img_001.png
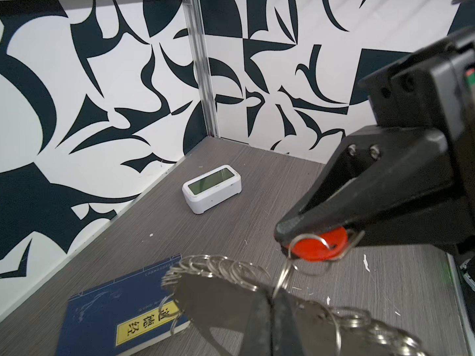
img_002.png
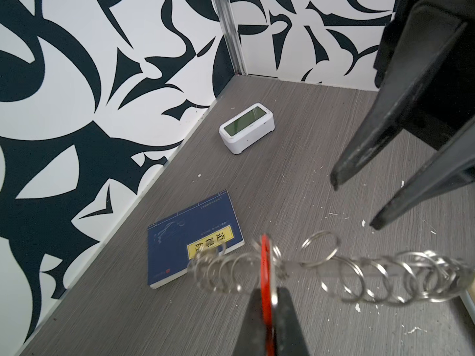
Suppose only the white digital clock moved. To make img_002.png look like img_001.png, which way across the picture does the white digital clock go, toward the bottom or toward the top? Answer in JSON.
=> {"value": "toward the bottom"}
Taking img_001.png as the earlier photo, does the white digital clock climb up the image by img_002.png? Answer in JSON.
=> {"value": "yes"}
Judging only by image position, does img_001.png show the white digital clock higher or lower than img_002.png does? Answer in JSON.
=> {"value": "lower"}
